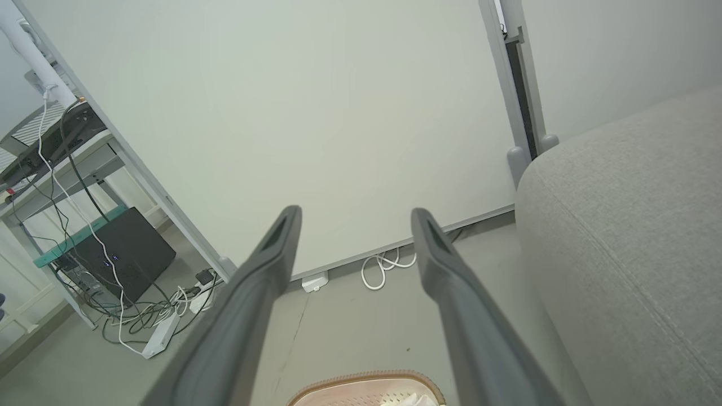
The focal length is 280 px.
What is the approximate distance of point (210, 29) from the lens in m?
0.61

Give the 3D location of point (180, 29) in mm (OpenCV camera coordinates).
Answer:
(-408, -398, 619)

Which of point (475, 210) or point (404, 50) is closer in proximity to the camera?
point (404, 50)

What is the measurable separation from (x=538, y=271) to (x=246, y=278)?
453 millimetres

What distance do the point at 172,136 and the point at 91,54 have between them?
26.6 cm

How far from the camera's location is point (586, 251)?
0.912 ft

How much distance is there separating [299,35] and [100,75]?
21.36 inches

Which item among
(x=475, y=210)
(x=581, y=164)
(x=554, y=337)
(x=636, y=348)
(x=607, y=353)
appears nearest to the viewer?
(x=636, y=348)

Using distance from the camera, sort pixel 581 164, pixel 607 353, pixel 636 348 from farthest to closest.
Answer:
1. pixel 581 164
2. pixel 607 353
3. pixel 636 348

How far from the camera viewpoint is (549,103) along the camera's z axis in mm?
631

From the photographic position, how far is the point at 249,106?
69.4 centimetres

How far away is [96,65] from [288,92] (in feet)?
1.65

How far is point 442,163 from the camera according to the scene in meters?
0.73

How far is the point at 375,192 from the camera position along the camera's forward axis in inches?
30.87

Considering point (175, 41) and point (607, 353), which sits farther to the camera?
point (175, 41)

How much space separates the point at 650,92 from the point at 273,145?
918 millimetres

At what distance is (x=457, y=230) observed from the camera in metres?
0.90

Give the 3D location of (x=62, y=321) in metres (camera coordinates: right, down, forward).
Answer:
(-2.204, 0.897, 1.933)

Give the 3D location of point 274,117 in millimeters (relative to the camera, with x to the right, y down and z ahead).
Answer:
(-211, -215, 703)

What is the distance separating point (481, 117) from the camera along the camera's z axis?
0.66 meters

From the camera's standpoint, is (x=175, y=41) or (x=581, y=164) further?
(x=175, y=41)

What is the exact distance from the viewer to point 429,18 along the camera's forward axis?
57.4cm

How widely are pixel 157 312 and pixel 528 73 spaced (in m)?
1.83
